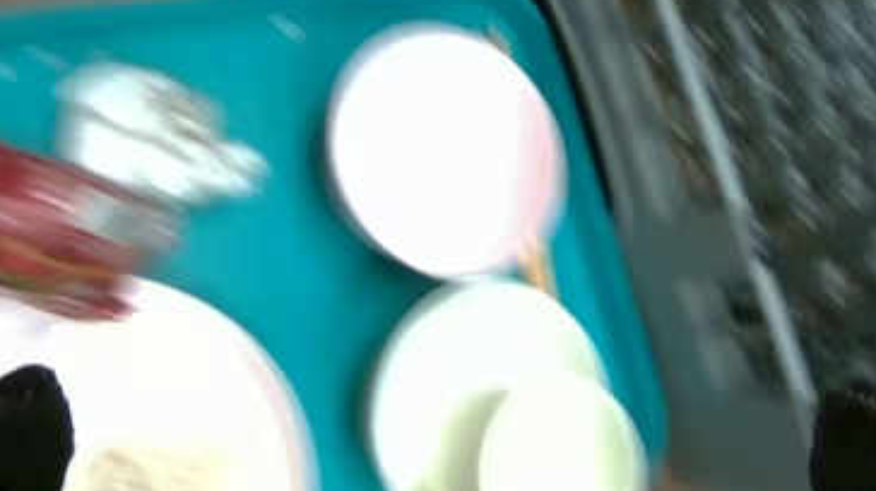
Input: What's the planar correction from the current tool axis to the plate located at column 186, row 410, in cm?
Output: Go 10.8 centimetres left and 18.0 centimetres down.
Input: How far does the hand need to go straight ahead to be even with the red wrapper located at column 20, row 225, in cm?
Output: 18.9 centimetres or so.
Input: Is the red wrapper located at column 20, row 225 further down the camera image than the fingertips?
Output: No.
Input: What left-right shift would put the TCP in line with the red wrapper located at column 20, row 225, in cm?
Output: Looks like 16.7 centimetres left.
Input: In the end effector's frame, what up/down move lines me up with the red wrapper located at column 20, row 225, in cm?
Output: Shift 9.6 centimetres down.
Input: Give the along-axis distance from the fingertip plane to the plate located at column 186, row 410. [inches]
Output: Approx. 6.9 inches.
